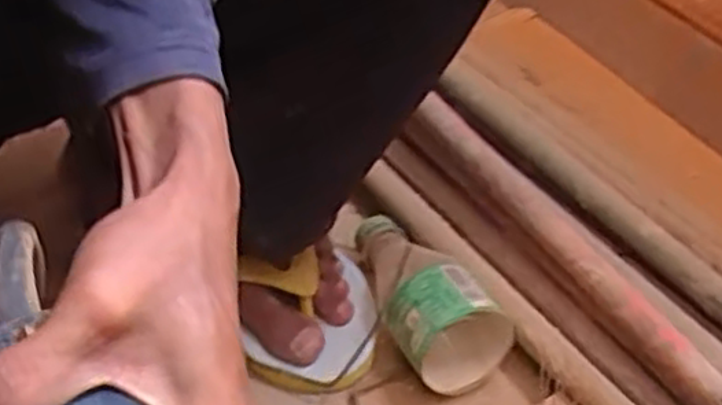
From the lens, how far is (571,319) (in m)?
0.536

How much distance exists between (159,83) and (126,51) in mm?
20

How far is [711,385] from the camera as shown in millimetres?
464

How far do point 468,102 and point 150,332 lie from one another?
41.4 centimetres

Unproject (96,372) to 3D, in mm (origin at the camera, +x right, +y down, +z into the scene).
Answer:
(-74, 48, 256)

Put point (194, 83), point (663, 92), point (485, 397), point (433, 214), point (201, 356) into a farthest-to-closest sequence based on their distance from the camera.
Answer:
point (663, 92)
point (433, 214)
point (485, 397)
point (194, 83)
point (201, 356)

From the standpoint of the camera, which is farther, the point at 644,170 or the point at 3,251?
the point at 644,170

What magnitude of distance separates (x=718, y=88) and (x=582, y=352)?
0.854ft

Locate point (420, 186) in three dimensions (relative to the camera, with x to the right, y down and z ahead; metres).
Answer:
(0.040, -0.011, 0.611)

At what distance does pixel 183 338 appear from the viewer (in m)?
0.270

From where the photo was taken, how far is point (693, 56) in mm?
673

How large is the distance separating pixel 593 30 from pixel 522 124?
14.9 centimetres

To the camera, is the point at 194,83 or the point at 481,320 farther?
the point at 481,320

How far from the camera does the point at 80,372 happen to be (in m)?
0.253

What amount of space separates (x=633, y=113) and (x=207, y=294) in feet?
1.709

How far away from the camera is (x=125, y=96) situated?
0.331m

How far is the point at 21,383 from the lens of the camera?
243 mm

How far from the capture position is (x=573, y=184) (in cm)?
59.5

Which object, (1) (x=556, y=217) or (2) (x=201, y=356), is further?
(1) (x=556, y=217)

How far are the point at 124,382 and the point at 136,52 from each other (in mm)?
130

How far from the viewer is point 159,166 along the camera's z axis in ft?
1.020

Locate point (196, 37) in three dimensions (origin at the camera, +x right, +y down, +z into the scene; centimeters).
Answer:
(-6.1, -6.2, 33.9)

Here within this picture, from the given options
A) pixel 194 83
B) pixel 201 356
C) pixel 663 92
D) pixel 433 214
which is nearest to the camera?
pixel 201 356
